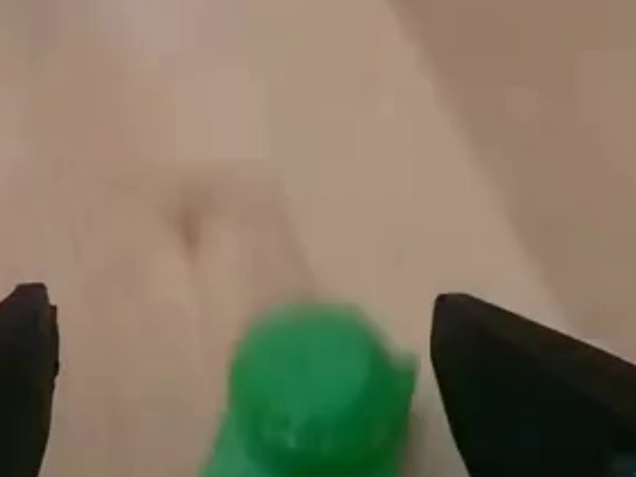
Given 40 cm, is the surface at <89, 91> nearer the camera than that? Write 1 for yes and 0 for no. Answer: 1
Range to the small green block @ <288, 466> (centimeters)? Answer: 11.3 cm
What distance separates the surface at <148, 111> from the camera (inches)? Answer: 7.8 in
